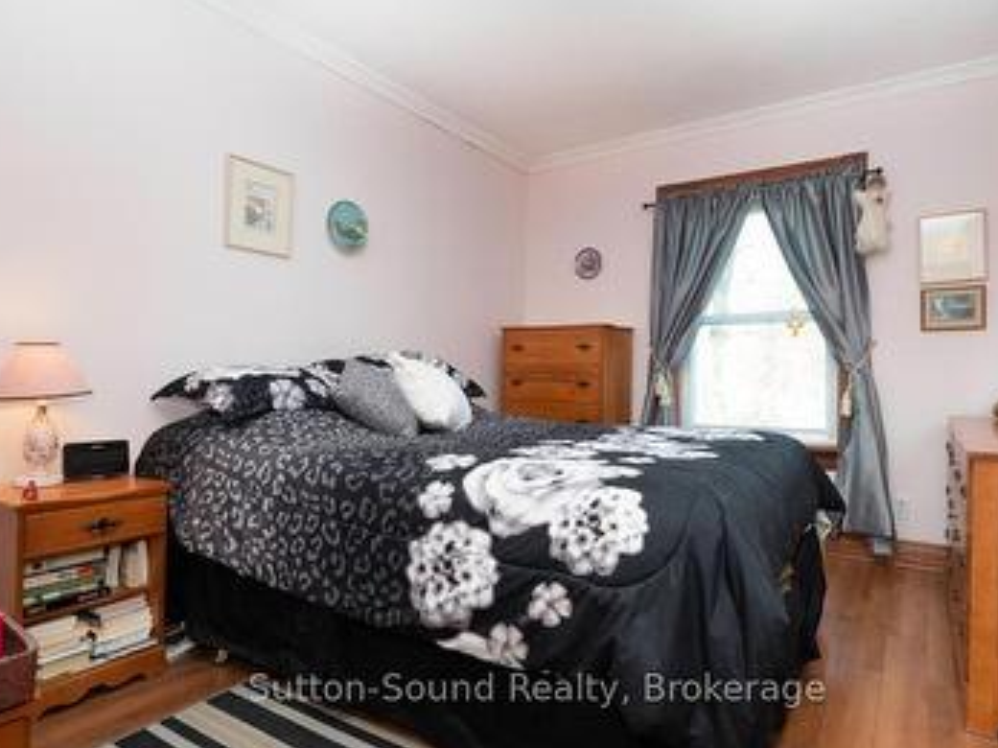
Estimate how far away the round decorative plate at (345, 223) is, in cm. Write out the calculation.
Edge pixels: (346, 199), (346, 254)
Real size ≈ 27.8 cm
Apparent size = 254 - 199 = 55 px
Focal length ≈ 640 px
Depth = focal length × real size / apparent size = 640 × 27.8 / 55 = 323.5 cm
